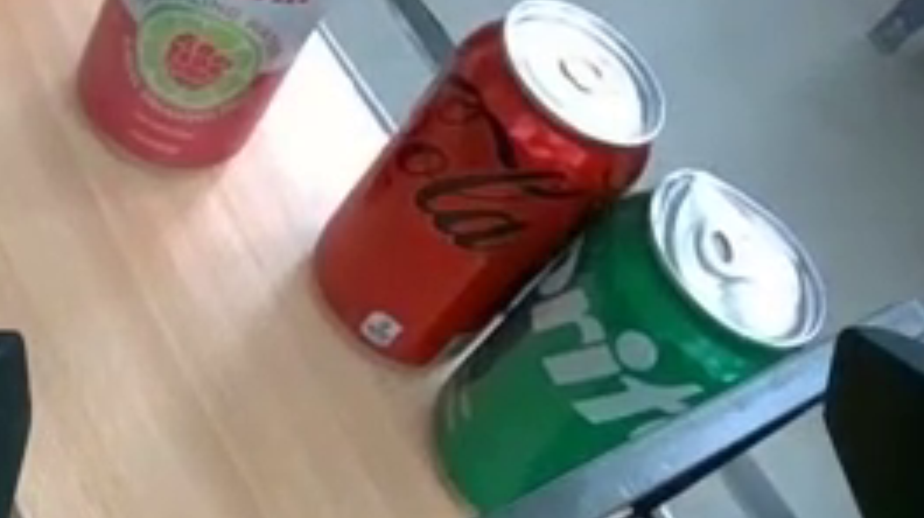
I'm about to grab the red cola can at pixel 512,155. How wide is it? -> about 59 mm
At what distance from the camera does the red cola can at pixel 512,155 appear? -> about 315 mm
Give me a length estimate for the red cola can at pixel 512,155. -> about 128 mm
